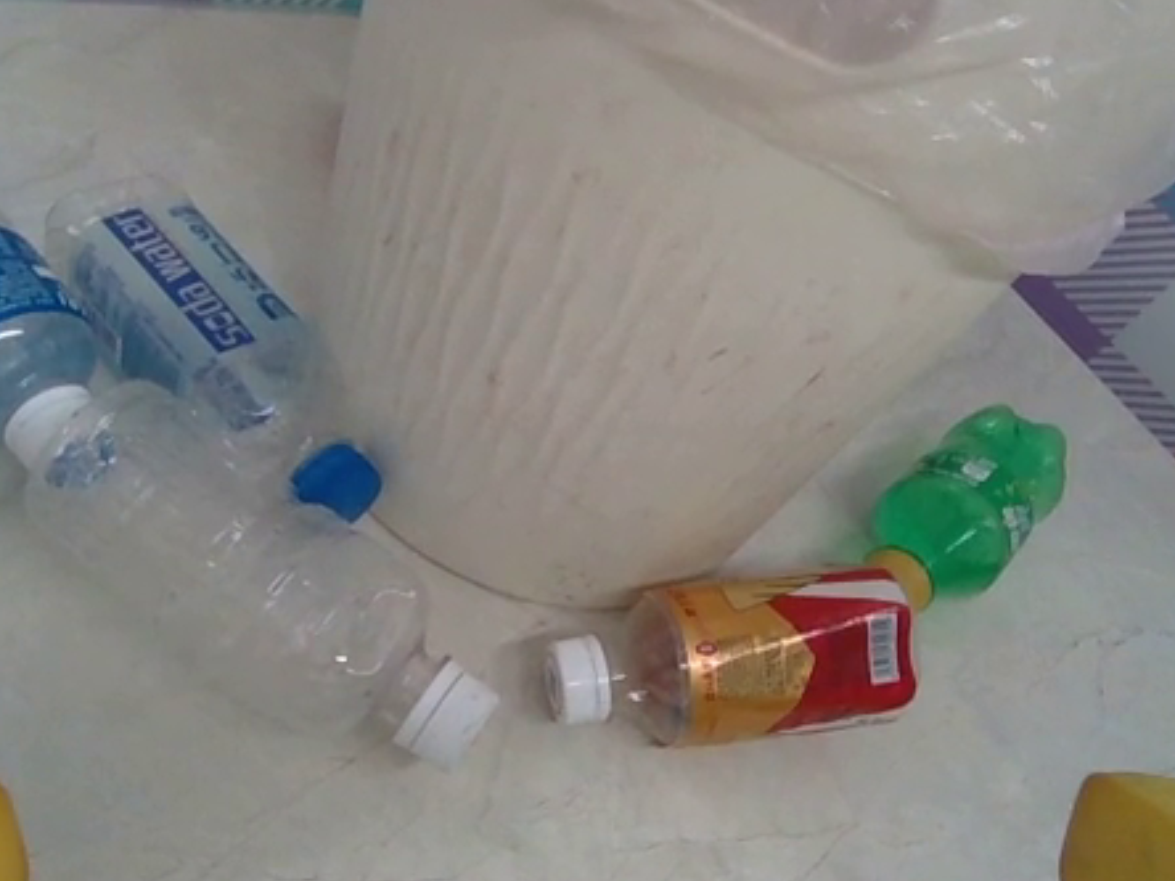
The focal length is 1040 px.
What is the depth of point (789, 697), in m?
0.365
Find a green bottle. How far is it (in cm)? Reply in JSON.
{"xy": [951, 525], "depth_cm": 44.9}
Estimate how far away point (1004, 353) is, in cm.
66.7
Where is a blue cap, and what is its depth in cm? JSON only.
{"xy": [340, 480], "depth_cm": 36.8}
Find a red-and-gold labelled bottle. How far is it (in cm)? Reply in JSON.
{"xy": [715, 662], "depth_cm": 35.9}
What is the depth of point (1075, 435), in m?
0.633
